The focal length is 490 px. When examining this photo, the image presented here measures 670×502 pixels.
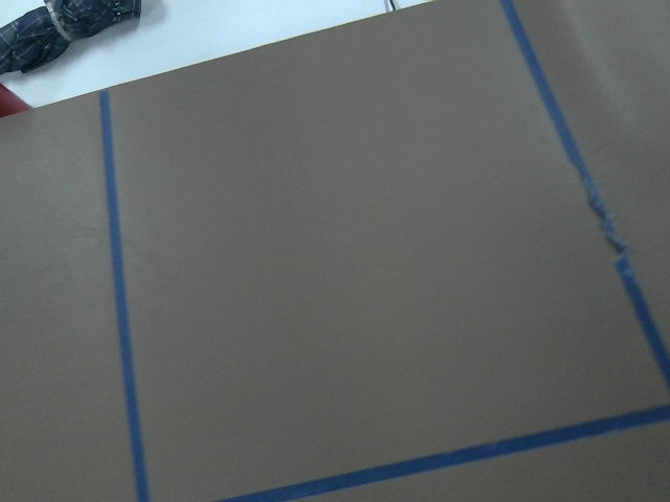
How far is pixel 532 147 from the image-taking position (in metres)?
0.402

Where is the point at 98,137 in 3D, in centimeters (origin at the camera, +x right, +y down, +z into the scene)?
(-22.5, -11.1, 46.2)

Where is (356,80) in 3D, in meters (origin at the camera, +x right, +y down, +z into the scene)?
(0.019, -0.159, 0.444)

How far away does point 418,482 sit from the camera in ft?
1.115

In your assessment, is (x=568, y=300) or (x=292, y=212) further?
(x=292, y=212)

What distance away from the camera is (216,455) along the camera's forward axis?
1.194 feet

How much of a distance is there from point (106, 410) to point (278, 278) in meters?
0.171

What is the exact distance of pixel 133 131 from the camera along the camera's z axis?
0.460m

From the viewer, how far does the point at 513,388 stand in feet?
1.146

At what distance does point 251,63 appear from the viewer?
46.5 cm

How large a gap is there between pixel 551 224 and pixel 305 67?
0.851 feet

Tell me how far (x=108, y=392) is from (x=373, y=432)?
213 mm

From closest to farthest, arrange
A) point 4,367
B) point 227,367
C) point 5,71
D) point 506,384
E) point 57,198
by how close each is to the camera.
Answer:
1. point 506,384
2. point 227,367
3. point 4,367
4. point 57,198
5. point 5,71

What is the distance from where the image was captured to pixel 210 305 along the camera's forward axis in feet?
1.306

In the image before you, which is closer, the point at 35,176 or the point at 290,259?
the point at 290,259

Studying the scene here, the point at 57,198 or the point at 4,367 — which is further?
the point at 57,198

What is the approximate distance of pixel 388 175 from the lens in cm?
41.2

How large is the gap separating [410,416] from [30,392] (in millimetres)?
307

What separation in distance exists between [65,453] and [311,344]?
0.692 feet

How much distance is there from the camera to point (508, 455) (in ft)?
1.105

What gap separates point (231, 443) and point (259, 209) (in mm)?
189

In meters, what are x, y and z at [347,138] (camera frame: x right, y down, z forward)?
(0.010, -0.101, 0.427)

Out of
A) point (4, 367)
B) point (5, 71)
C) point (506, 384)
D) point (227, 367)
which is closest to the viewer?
point (506, 384)
